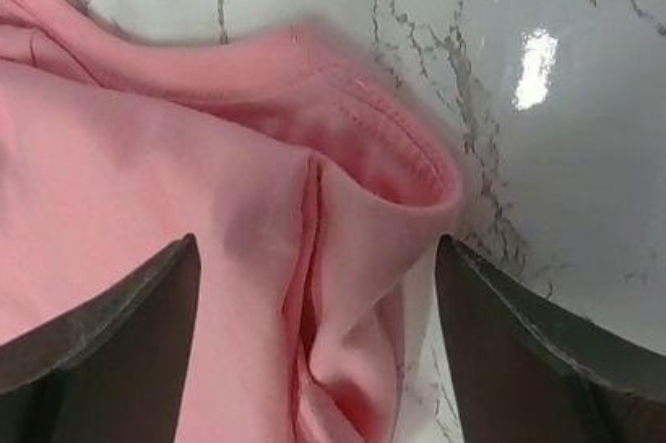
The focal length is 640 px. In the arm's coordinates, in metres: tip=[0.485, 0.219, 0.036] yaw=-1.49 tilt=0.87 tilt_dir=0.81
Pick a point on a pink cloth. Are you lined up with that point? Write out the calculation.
Pink cloth: at (98, 148)
Where the gripper would land if it went straight down: (326, 250)
Offset right in the image ≈ -0.084 m
Offset up in the image ≈ 0.015 m
Image right, in the arm's axes = (cos(yaw), sin(yaw)) = (cos(-1.49), sin(-1.49)) = (0.081, -0.997)
Image up, in the arm's axes = (-sin(yaw), cos(yaw)) = (0.997, 0.081)
Move = offset right × image right + offset up × image up = -0.084 × (0.081, -0.997) + 0.015 × (0.997, 0.081) = (0.008, 0.085) m
Target = tip + move = (0.485, 0.219) + (0.008, 0.085) = (0.493, 0.304) m
Length of the move = √(0.008² + 0.085²) = 0.085 m
Lined up (within 0.02 m)? 0.085 ≥ 0.02, so no
